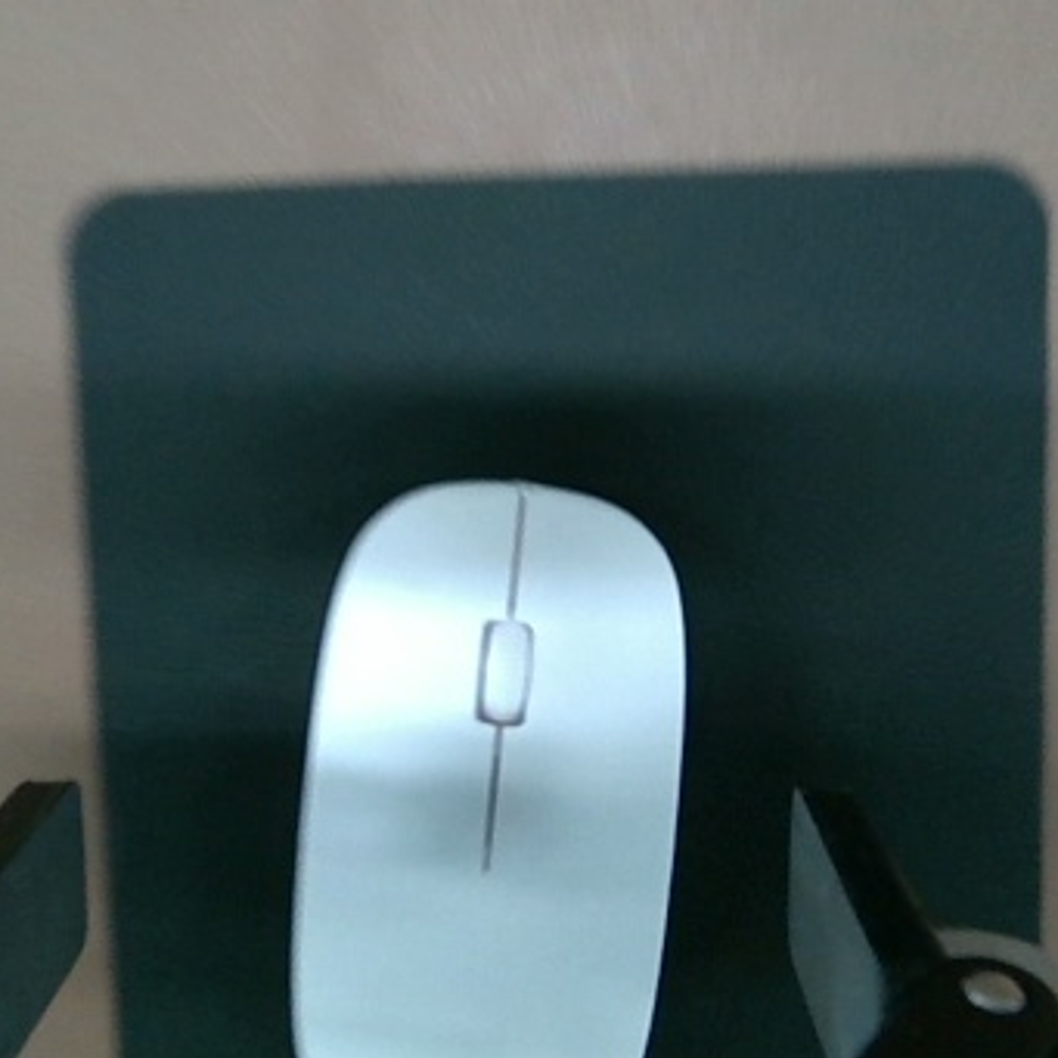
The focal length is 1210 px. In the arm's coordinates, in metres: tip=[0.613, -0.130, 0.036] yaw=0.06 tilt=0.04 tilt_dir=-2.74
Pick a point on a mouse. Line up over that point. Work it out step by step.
Mouse: pixel (494, 736)
Spot straight below the gripper: (450, 765)
Gap right in the picture ≈ 0.007 m
Gap up in the picture ≈ 0.005 m
Picture right, in the arm's axes = (cos(yaw), sin(yaw)) = (cos(0.06), sin(0.06)) = (0.998, 0.060)
Picture up, in the arm's axes = (-sin(yaw), cos(yaw)) = (-0.060, 0.998)
Move = gap right · picture right + gap up · picture up = 0.007 · (0.998, 0.060) + 0.005 · (-0.060, 0.998) = (0.007, 0.005) m
Goal = tip + move = (0.613, -0.130) + (0.007, 0.005) = (0.620, -0.125) m
Length of the move = √(0.007² + 0.005²) = 0.009 m
Lined up before the move (within 0.02 m)? 0.009 < 0.02, so yes
